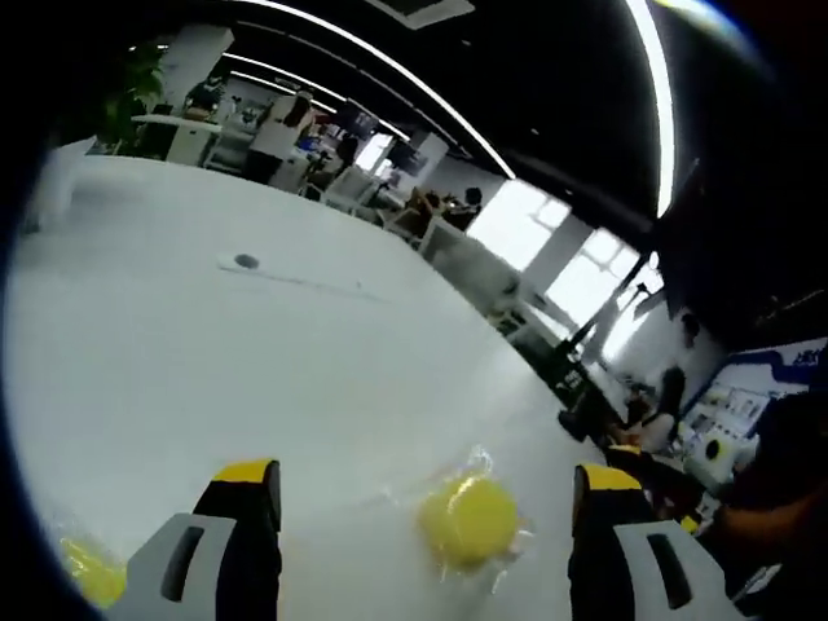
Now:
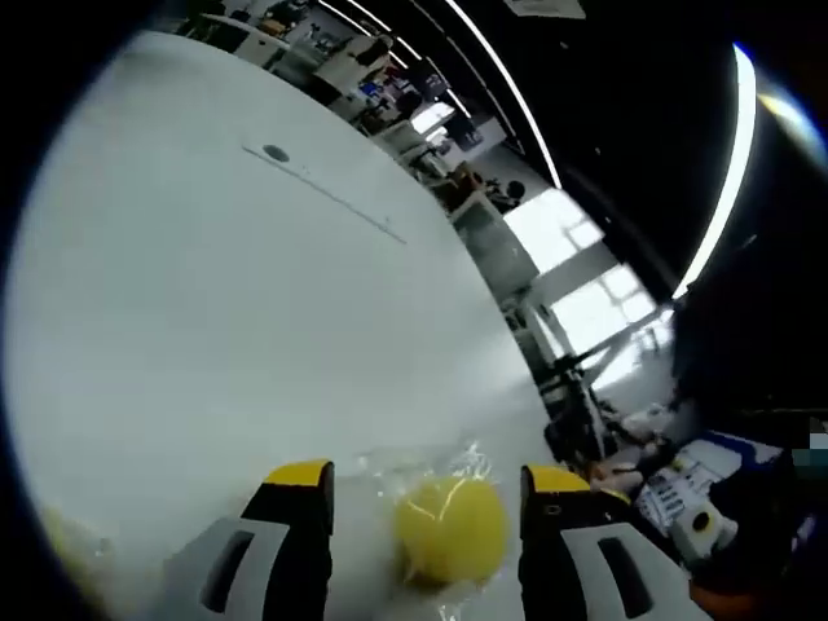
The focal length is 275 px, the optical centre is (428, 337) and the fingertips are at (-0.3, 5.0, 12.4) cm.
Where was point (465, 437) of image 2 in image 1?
[471, 445]
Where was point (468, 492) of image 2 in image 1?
[471, 487]
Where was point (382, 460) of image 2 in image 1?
[398, 483]
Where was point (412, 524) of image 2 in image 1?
[429, 521]
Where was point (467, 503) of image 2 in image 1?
[471, 496]
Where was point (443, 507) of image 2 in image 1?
[450, 503]
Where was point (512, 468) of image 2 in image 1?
[529, 460]
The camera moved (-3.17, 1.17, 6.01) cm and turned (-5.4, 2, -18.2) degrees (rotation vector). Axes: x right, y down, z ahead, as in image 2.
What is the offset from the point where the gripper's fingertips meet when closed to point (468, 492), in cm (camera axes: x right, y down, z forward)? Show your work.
In image 1: (471, 487)
Lens distortion: too large to triangulate
Depth by eye ≈ 15.6 cm
Right of the camera ≈ 2.6 cm
Down from the camera ≈ 10.0 cm
Offset = (right, down, depth) - fingertips = (2.6, 10.0, 15.6) - (-0.3, 5.0, 12.4) = (2.9, 5.0, 3.2) cm
Between the fingers? no
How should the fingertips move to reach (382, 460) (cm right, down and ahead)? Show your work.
In image 1: (398, 483)
Lens distortion: too large to triangulate
Depth by eye ≈ 16.7 cm
Right of the camera ≈ -3.1 cm
Down from the camera ≈ 8.1 cm
Offset = (right, down, depth) - fingertips = (-3.1, 8.1, 16.7) - (-0.3, 5.0, 12.4) = (-2.8, 3.1, 4.3) cm
Between the fingers? no
